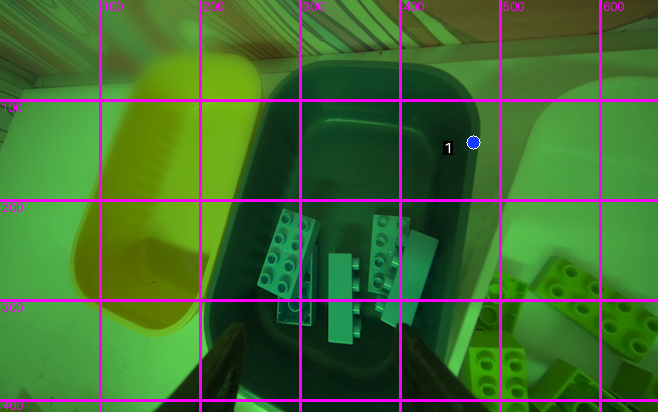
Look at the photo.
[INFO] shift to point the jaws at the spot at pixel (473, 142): 10.5cm right; 5.4cm up
